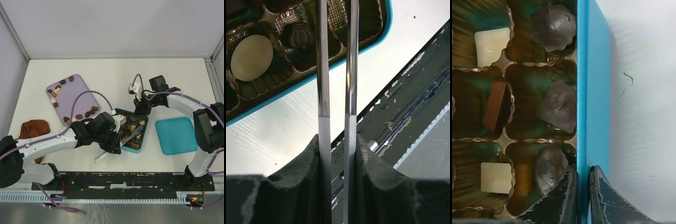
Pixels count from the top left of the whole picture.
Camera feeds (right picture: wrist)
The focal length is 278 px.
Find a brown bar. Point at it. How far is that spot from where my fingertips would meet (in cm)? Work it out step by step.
Where the fingertips would meet: at (583, 171), depth ≈ 15.0 cm
Brown bar: at (495, 106), depth ≈ 18.1 cm
Ahead = object depth − fingertip depth = 18.1 − 15.0 = 3.1 cm
Right of the fingertips ≈ -5.8 cm
Down from the fingertips ≈ -3.9 cm
Distance = √(ahead² + right² + down²) = √(3.1² + (-5.8)² + (-3.9)²) = 7.6 cm
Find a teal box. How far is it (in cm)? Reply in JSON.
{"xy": [593, 81], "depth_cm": 14.6}
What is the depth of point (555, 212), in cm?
8.3
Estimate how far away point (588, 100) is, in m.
0.14
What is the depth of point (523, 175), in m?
0.17
